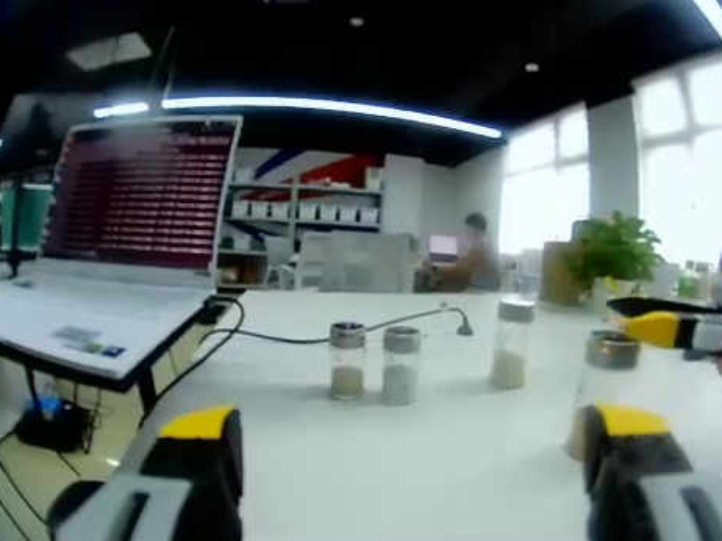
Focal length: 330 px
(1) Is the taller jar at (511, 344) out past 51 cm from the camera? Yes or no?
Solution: no
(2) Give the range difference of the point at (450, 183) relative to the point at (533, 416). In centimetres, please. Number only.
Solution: 524
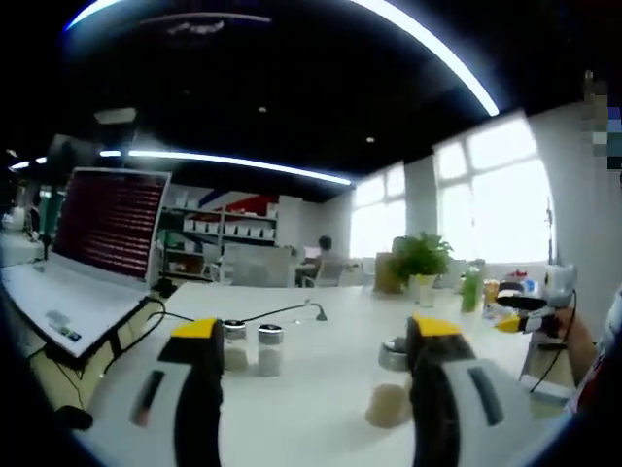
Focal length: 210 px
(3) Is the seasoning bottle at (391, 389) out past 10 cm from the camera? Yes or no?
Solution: yes
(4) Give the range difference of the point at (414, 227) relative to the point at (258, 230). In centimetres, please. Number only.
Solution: -218
